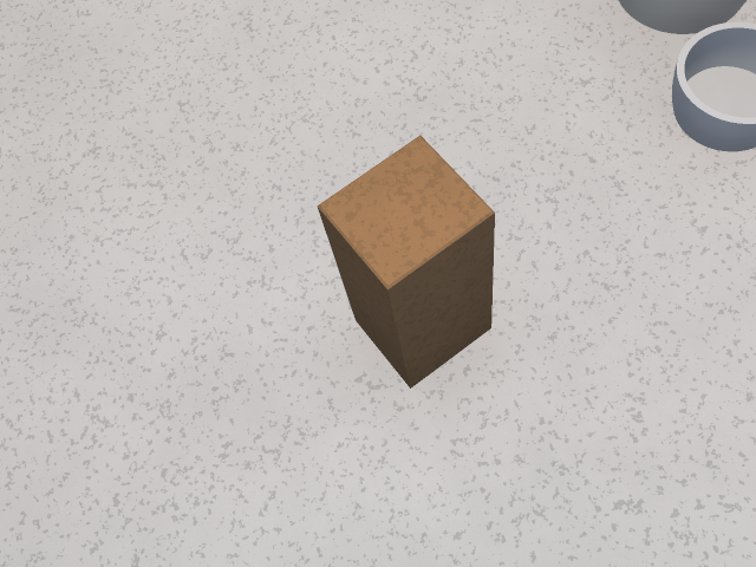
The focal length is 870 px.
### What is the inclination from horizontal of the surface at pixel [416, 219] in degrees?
around 0 degrees

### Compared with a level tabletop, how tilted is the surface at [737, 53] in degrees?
around 81 degrees

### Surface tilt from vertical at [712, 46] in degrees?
around 5 degrees

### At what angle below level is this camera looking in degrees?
around 64 degrees

